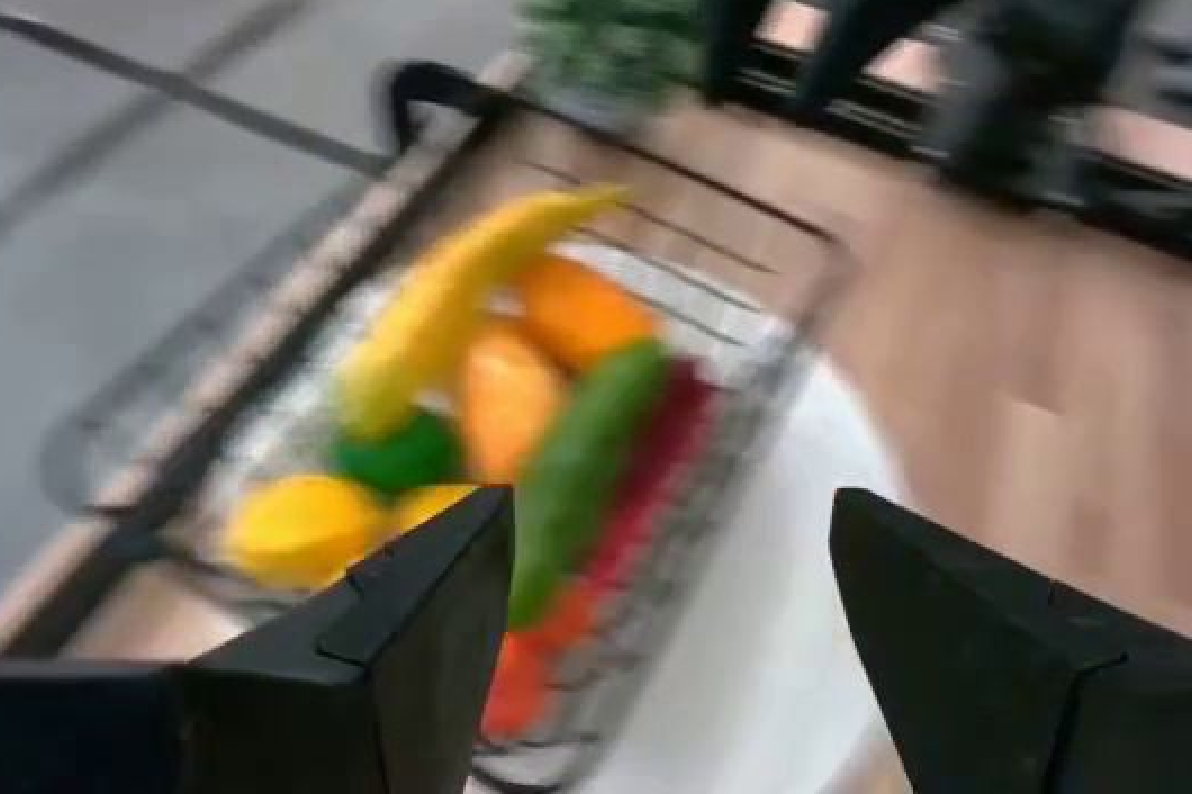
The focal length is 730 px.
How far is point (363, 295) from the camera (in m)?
0.462
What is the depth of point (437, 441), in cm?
36.7
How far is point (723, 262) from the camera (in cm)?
52.1
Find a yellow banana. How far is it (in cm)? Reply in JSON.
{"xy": [403, 356], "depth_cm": 35.7}
